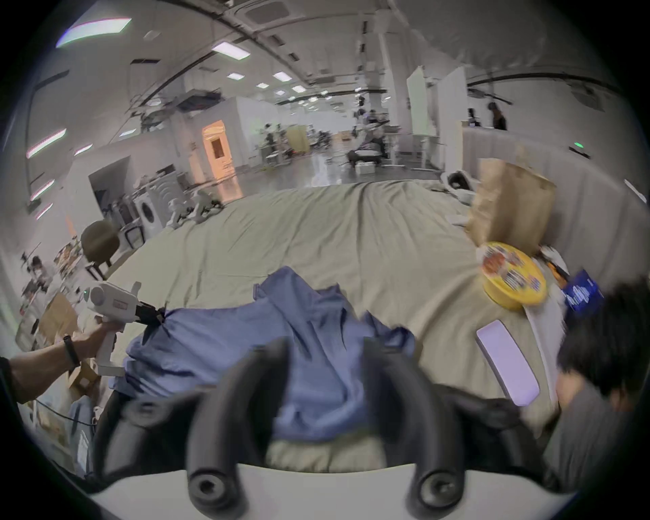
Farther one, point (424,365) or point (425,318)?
point (425,318)
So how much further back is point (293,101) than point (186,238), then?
~4535mm
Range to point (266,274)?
~473mm
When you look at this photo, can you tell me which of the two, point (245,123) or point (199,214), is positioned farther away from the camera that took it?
point (245,123)
